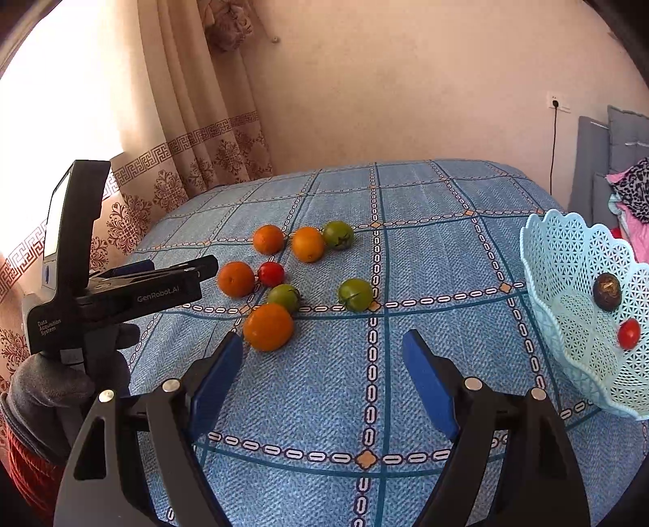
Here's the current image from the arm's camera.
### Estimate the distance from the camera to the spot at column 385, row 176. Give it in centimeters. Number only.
43.0

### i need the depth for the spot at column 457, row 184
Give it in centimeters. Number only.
33.9

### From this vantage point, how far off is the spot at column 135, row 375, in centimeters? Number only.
18.8

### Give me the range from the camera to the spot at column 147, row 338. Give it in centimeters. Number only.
22.6

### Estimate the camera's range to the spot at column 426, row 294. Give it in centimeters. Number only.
20.6

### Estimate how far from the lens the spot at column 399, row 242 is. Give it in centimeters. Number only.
27.1

